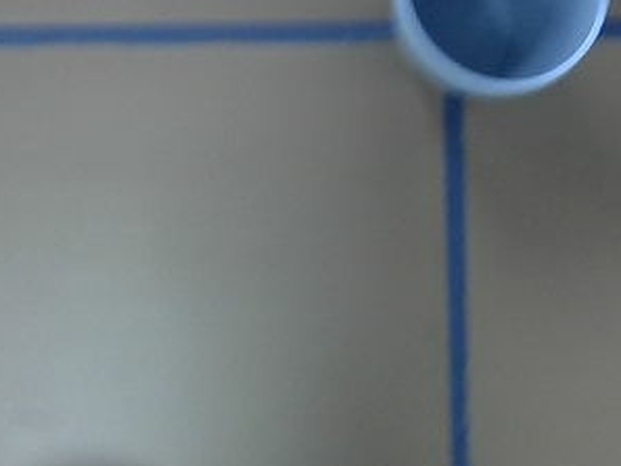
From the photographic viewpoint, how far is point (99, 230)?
47.2cm

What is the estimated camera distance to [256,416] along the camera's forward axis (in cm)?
47.6

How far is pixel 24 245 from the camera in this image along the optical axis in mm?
473

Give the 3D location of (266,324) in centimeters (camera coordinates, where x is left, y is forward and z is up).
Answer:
(2.1, 47.3, -4.5)

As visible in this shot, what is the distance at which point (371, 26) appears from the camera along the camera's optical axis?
1.516ft

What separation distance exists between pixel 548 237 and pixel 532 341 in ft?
0.172

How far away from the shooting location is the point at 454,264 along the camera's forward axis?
1.538 feet

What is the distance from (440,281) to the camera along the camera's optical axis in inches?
18.48

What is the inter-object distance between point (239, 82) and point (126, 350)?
13.9 cm

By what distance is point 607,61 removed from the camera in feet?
1.510

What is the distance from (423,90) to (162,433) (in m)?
0.209

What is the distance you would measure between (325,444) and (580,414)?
0.422 ft

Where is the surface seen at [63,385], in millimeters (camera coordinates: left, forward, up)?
(119, 477, -74)

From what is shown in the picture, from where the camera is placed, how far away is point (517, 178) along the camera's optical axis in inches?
18.32

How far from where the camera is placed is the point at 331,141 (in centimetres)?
46.6

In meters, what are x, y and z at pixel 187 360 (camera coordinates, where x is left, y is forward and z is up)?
(0.060, 0.475, -0.062)

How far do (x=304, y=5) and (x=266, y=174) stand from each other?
0.080m

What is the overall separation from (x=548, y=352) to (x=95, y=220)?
0.750 feet
